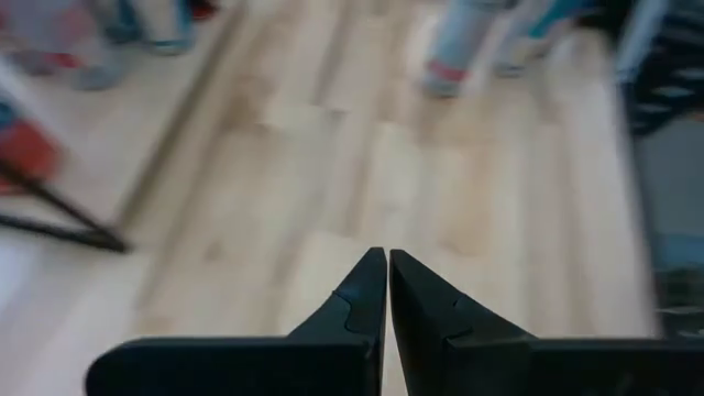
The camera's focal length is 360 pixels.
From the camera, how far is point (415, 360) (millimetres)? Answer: 76 millimetres
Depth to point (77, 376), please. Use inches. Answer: 11.0 inches
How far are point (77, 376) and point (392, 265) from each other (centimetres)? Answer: 32.2 centimetres
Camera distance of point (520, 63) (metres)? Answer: 0.473 metres
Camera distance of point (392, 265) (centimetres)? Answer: 9.2 centimetres
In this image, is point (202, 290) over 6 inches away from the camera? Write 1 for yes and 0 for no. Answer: 1
